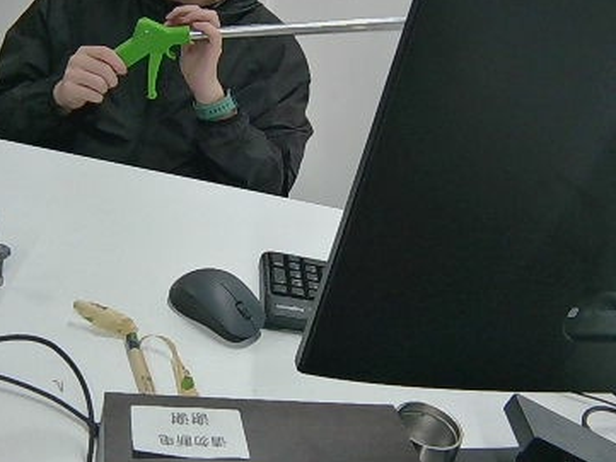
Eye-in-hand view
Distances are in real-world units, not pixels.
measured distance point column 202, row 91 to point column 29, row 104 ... 28.8 centimetres
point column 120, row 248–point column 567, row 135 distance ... 55.9 centimetres
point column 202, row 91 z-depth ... 114.4 centimetres
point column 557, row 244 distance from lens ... 50.8 centimetres
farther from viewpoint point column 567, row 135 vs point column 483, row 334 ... point column 483, row 334
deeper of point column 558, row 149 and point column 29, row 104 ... point column 29, row 104
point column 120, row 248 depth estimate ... 88.4 centimetres
